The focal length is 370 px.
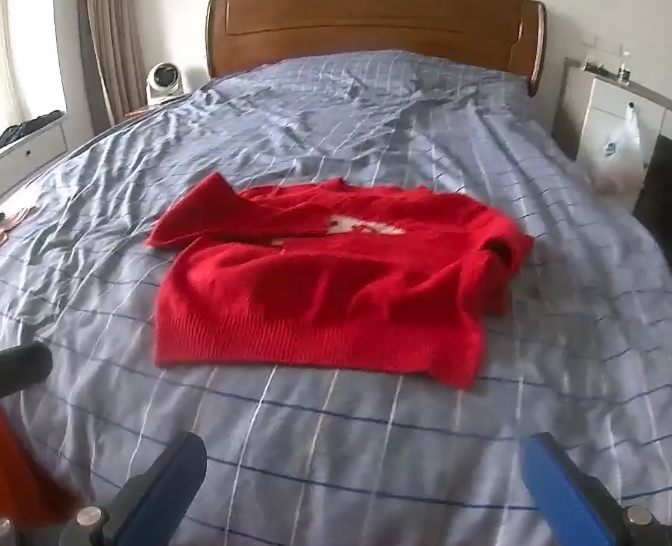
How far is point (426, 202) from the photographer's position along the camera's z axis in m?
0.470

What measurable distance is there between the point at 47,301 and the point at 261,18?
1872 mm

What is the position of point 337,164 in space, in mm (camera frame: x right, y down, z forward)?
(1, -181, 596)

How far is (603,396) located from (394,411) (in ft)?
0.608

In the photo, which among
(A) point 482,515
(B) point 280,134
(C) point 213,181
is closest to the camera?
(A) point 482,515

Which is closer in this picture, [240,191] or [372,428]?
[372,428]

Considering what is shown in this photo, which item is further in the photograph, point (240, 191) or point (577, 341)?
point (240, 191)

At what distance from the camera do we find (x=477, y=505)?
0.637ft

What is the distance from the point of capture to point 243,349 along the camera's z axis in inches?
11.13

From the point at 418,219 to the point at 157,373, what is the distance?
1.115 feet

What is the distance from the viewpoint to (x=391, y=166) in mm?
586

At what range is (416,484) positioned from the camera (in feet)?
0.681

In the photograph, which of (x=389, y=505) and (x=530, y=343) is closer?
(x=389, y=505)

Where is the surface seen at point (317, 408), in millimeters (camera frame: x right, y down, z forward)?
(-13, 94, 247)

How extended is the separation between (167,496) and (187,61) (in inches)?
98.95

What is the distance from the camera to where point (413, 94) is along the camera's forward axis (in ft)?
3.922

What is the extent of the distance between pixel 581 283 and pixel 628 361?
0.380 feet

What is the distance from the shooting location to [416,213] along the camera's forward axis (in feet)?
1.494

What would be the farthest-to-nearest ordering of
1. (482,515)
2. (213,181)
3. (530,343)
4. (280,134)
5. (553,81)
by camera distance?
1. (553,81)
2. (280,134)
3. (213,181)
4. (530,343)
5. (482,515)

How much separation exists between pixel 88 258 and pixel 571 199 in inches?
27.81

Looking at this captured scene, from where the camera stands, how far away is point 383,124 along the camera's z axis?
2.680ft

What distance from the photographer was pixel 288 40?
1.649m

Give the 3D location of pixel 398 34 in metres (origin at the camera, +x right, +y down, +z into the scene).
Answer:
(0.269, -1.170, 1.507)
